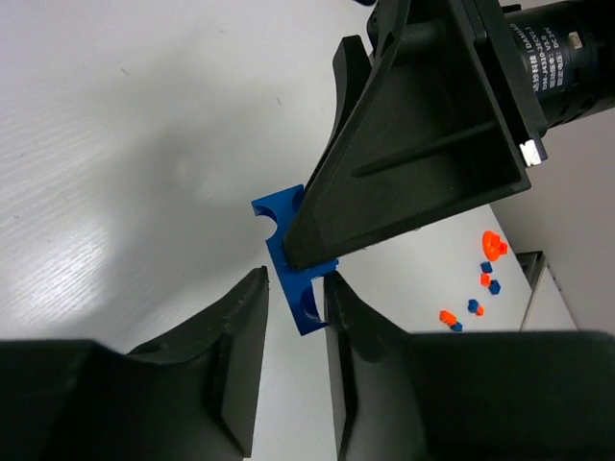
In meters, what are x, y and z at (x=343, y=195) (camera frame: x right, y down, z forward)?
(0.011, -0.012, 0.123)

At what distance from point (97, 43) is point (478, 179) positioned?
265 mm

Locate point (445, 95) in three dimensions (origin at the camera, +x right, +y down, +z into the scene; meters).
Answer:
(0.048, -0.049, 0.135)

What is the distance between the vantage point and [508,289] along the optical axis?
58.4 cm

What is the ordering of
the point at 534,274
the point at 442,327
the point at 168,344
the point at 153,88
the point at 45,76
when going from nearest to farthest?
the point at 168,344 → the point at 45,76 → the point at 153,88 → the point at 442,327 → the point at 534,274

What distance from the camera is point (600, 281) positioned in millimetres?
642

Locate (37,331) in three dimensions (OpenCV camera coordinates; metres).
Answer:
(-0.153, 0.056, 0.208)

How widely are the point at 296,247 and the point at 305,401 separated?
0.771ft

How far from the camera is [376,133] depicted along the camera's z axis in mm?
128

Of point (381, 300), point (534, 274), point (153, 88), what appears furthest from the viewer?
point (534, 274)

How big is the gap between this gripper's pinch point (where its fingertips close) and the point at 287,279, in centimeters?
2.3

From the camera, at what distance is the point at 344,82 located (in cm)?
18.4

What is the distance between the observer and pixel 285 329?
313mm

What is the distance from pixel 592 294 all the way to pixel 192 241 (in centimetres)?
71.3

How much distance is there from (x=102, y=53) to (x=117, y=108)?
1.55 inches

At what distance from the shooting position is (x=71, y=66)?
24.4cm

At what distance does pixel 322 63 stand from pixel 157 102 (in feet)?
0.644

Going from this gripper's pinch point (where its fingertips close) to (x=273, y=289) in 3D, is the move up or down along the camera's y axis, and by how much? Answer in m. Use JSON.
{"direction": "down", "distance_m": 0.030}

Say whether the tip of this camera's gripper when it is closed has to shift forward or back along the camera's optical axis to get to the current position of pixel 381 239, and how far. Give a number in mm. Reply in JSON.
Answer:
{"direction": "back", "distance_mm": 26}

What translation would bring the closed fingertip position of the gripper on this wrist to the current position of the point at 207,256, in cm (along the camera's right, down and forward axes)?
(-7.1, 0.1, 13.1)

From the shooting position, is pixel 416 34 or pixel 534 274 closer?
pixel 416 34

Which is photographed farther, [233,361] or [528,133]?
[528,133]

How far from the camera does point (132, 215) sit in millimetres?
251

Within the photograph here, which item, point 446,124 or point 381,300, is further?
point 381,300

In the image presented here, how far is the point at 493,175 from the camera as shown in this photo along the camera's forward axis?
128 mm

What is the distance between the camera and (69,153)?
23.4cm
